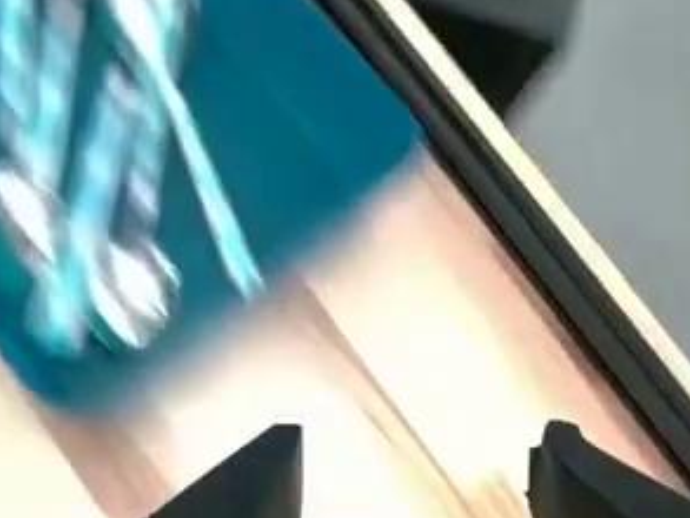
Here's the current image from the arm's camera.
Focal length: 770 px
**Question:** Which is nearer to us in this shot, the surface at 436,27 or the surface at 396,342?
**Answer:** surface at 396,342

**Question:** Give the depth of the surface at 147,413 relative to the camera. Report lengths in centimetres. Leave out the unit.
**Answer:** 32.8

**Question:** How much distance separates the camera from the surface at 15,215? Report lengths in centimetres. Leave out the unit.
**Answer:** 33.5

**Question:** Now find how far the surface at 147,413 is from the surface at 396,342. Report lengths in centimetres. Leave out the unit.
**Answer:** 11.9

**Question:** camera distance: the surface at 377,196 less than the surface at 566,34? True or false?
**Answer:** true

**Question:** Find the depth of the surface at 677,175. Report lengths in centimetres. Leave out the unit.
**Answer:** 150.0

